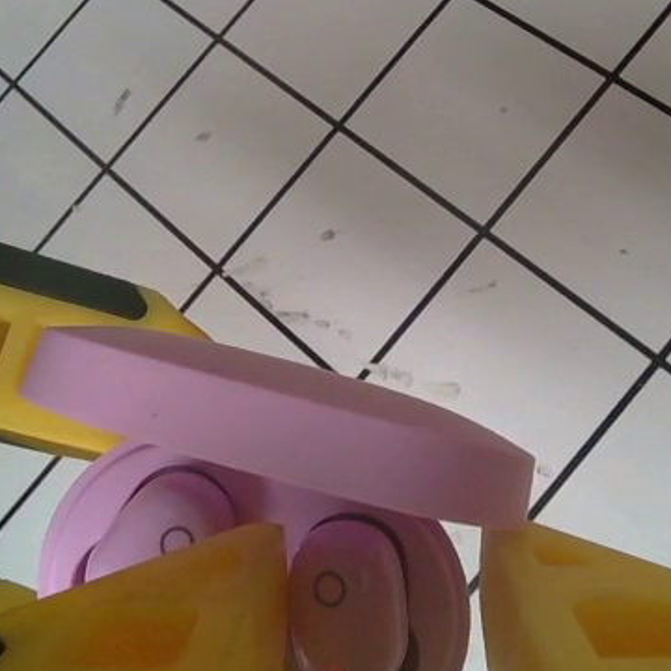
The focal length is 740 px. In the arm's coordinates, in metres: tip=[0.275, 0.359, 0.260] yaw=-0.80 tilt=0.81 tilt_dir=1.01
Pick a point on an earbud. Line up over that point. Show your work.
Earbud: at (345, 588)
Where the gripper would land: (384, 559)
Error right in the picture ≈ -0.003 m
Error up in the picture ≈ -0.004 m
Picture right, in the arm's axes = (cos(yaw), sin(yaw)) = (cos(-0.80), sin(-0.80)) = (0.697, -0.717)
Picture up, in the arm's axes = (-sin(yaw), cos(yaw)) = (0.717, 0.697)
Move = error right × picture right + error up × picture up = -0.003 × (0.697, -0.717) + (-0.004) × (0.717, 0.697) = (-0.005, -0.001) m
Target = tip + move = (0.275, 0.359) + (-0.005, -0.001) = (0.270, 0.358) m
Length of the move = √((-0.005)² + (-0.001)²) = 0.005 m
Lined up before moving (within 0.02 m)? 0.005 < 0.02, so yes
